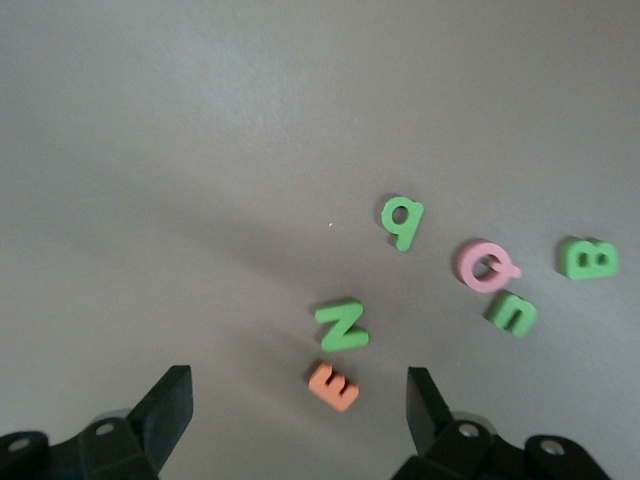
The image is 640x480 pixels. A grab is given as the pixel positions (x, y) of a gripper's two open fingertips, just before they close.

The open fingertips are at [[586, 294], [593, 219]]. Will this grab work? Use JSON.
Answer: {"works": true}

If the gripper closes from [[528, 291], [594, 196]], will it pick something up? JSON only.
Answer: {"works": false, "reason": "slips"}

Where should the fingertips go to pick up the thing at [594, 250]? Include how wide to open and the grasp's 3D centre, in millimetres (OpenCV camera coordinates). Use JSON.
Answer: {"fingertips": [[584, 290], [588, 222]], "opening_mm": 46, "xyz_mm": [173, 9, 252]}

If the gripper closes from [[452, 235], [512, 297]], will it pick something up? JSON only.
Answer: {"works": false, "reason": "blocked"}

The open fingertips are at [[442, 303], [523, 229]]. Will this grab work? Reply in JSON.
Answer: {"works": true}

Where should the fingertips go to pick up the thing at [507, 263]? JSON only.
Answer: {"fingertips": [[461, 300], [505, 230]]}

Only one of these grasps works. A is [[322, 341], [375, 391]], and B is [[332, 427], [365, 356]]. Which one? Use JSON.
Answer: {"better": "B", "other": "slips"}

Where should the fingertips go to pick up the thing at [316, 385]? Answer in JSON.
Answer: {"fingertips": [[314, 405], [353, 361]]}

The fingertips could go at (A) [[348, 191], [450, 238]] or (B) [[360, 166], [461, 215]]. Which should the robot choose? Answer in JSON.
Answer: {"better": "A", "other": "slips"}

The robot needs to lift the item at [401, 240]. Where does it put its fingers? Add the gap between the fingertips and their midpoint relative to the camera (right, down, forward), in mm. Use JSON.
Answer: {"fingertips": [[363, 213], [432, 230]], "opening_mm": 46, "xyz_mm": [48, -14, 249]}

